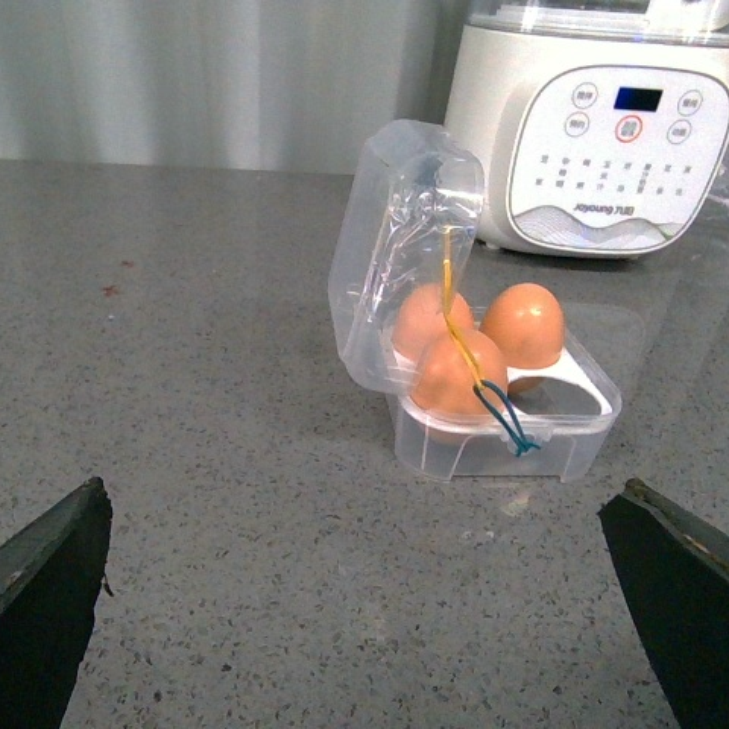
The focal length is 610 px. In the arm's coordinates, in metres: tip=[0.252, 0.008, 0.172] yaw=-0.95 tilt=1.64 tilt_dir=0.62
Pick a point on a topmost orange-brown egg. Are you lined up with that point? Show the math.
Topmost orange-brown egg: at (524, 318)
Going straight down, the gripper lands: below the image
Offset right in the image ≈ 0.099 m
Offset up in the image ≈ 0.187 m
Image right, in the arm's axes = (cos(yaw), sin(yaw)) = (cos(-0.95), sin(-0.95)) = (0.582, -0.813)
Image up, in the arm's axes = (-sin(yaw), cos(yaw)) = (0.813, 0.582)
Move = offset right × image right + offset up × image up = 0.099 × (0.582, -0.813) + 0.187 × (0.813, 0.582) = (0.210, 0.028) m
New position = tip + move = (0.252, 0.008) + (0.210, 0.028) = (0.462, 0.036) m
Length of the move = √(0.210² + 0.028²) = 0.212 m
Lined up (within 0.02 m)? 0.212 ≥ 0.02, so no
